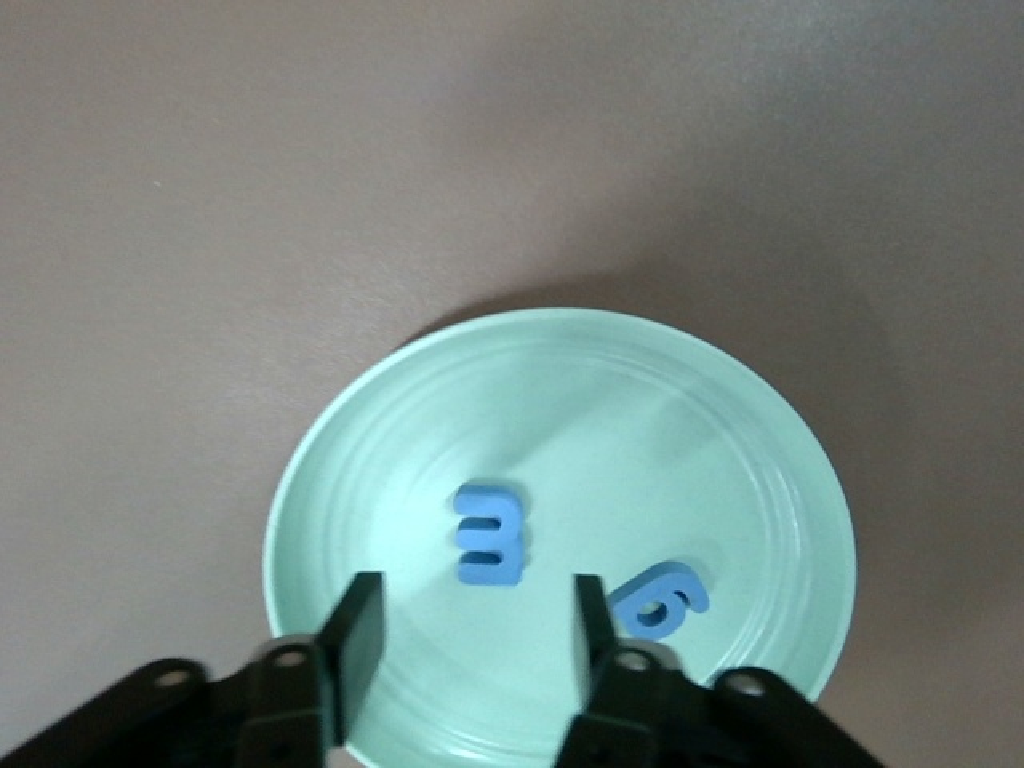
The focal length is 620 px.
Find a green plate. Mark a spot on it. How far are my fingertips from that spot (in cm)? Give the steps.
Where the fingertips would meet: at (477, 625), depth ≈ 16.4 cm
Green plate: at (645, 448), depth ≈ 21.7 cm
Ahead = object depth − fingertip depth = 21.7 − 16.4 = 5.3 cm
Right of the fingertips ≈ 5.5 cm
Down from the fingertips ≈ -4.2 cm
Distance = √(ahead² + right² + down²) = √(5.3² + 5.5² + (-4.2)²) = 8.7 cm
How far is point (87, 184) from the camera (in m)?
0.206
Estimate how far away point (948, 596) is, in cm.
23.5
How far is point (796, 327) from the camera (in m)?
0.211
